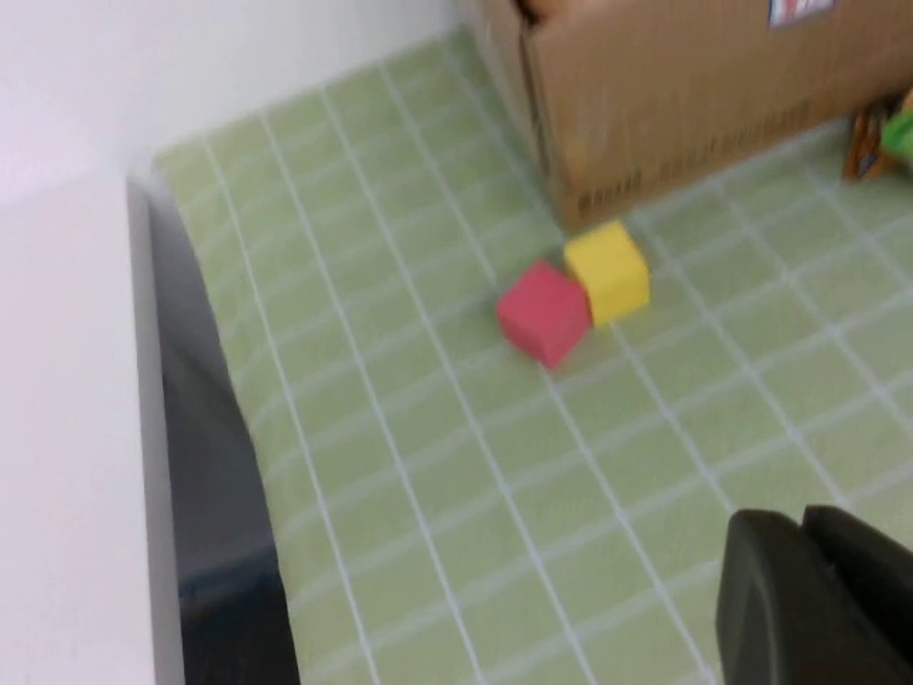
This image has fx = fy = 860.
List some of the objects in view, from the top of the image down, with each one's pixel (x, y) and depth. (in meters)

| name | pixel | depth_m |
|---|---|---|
| cardboard box | [618, 104] | 0.450 |
| green toy | [898, 132] | 0.441 |
| yellow cube | [612, 271] | 0.471 |
| red cube | [545, 313] | 0.469 |

